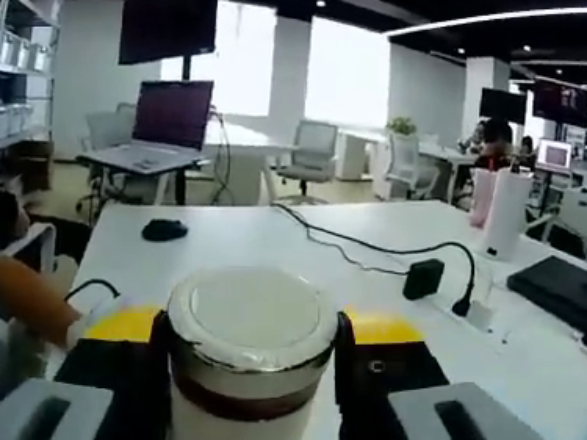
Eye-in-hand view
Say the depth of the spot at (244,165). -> 277.1 cm
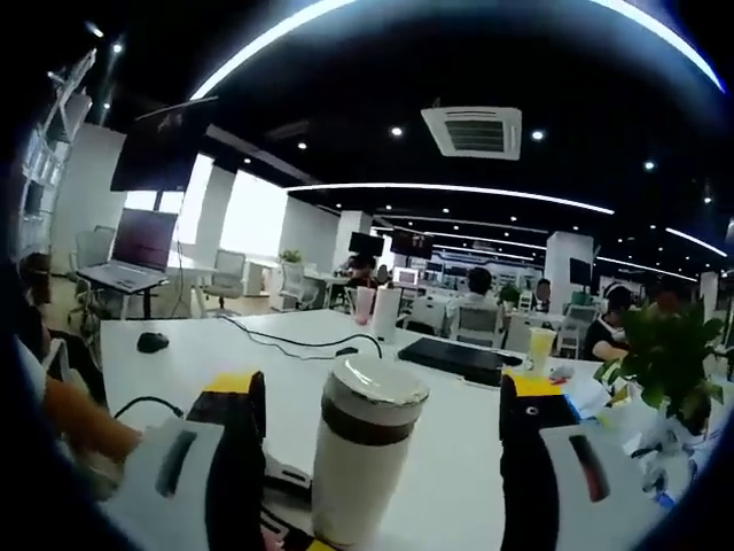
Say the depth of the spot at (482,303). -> 204.2 cm
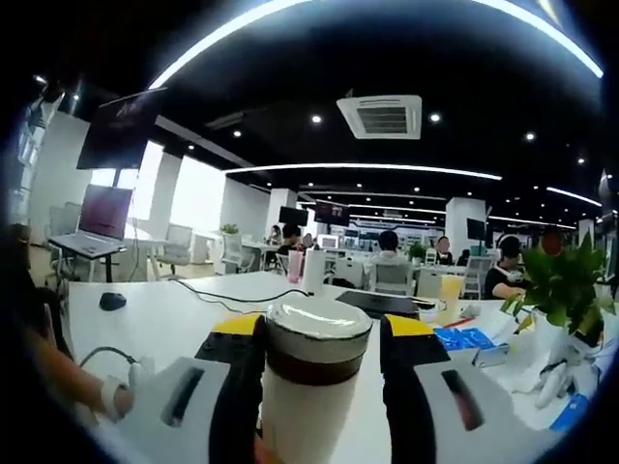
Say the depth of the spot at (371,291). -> 221.4 cm
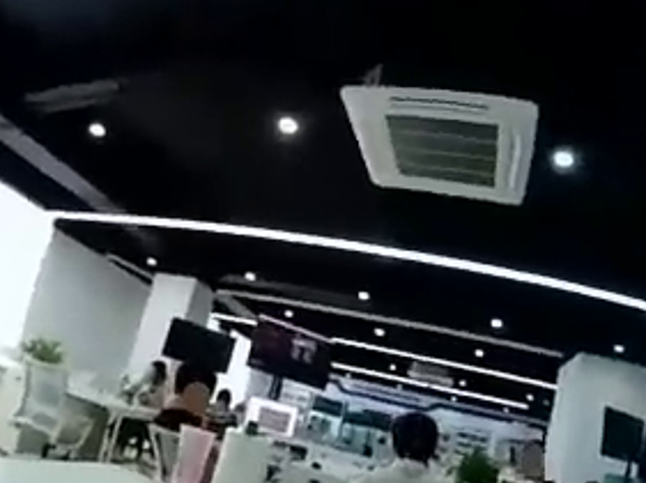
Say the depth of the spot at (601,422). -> 444.4 cm
